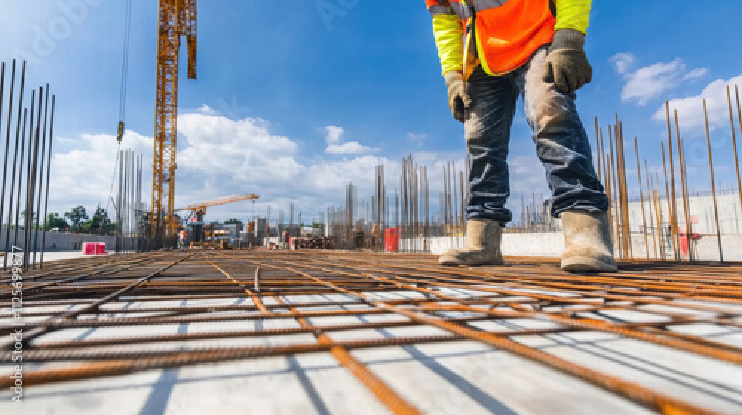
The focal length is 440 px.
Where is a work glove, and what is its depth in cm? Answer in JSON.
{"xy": [567, 61], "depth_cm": 167.6}
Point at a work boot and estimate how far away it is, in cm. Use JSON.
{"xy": [477, 245], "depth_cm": 206.1}
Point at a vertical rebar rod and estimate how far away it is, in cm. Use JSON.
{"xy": [31, 184], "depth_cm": 232.4}
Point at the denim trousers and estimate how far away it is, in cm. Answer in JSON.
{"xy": [546, 137], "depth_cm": 176.2}
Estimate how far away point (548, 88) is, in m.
1.75
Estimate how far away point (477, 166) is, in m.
2.18
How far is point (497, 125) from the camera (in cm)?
214.7
